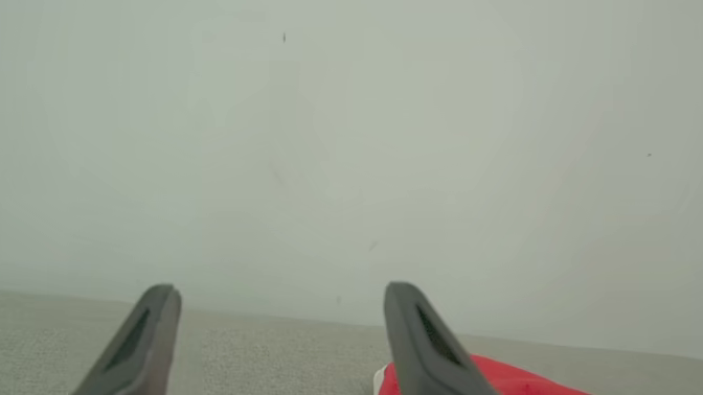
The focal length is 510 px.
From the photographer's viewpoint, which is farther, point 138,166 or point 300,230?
point 300,230

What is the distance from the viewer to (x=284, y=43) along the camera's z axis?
627mm

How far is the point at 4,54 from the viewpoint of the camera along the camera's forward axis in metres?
0.528

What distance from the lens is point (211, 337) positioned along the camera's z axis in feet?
1.252

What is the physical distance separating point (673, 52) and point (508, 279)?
38.8 cm

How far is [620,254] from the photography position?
35.02 inches

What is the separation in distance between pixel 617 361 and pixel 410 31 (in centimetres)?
43.2

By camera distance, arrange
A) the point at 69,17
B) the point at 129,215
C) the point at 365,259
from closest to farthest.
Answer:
the point at 69,17 < the point at 129,215 < the point at 365,259

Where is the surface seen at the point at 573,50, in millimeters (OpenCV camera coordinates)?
(290, -195, 750)

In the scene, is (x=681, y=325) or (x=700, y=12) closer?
(x=700, y=12)

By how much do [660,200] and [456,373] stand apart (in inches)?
36.09

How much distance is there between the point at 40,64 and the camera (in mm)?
543

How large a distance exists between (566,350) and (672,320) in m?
0.547

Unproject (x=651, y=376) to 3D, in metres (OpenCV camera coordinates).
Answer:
(0.285, 0.173, 0.535)

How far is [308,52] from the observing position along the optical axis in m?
0.639

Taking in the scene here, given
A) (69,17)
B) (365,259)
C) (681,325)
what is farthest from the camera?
(681,325)

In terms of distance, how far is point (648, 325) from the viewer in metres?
0.961

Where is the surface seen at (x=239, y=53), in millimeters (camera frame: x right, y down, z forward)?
(-134, -172, 612)

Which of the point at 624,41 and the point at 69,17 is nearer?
the point at 69,17

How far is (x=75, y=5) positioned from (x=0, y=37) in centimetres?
9.0

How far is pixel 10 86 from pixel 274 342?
427 millimetres

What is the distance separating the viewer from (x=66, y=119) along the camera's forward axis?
569mm

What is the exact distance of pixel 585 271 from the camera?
87.9 cm
